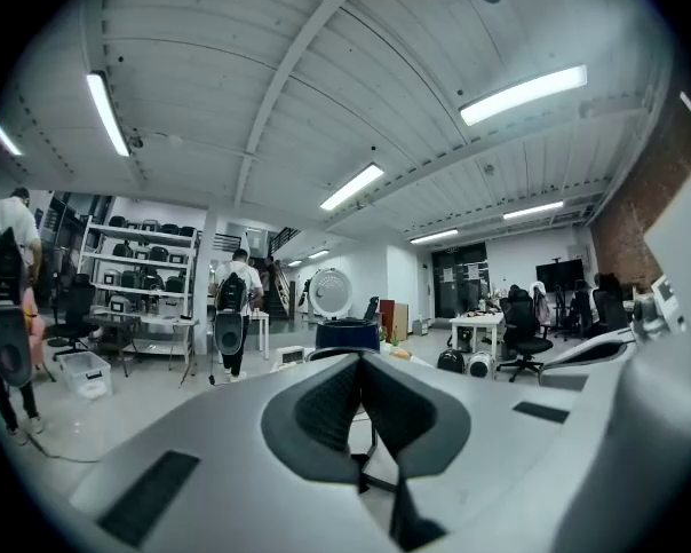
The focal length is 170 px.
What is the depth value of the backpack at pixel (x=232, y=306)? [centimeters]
170.0 cm, roughly.
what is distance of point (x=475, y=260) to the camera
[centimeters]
425.7 cm from the camera.
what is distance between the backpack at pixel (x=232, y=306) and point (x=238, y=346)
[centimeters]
I get 43.1 cm.
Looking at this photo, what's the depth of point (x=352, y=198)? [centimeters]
Approximately 295.8 cm.
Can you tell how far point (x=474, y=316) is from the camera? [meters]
It's about 1.988 m away.
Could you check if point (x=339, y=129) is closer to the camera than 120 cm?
No
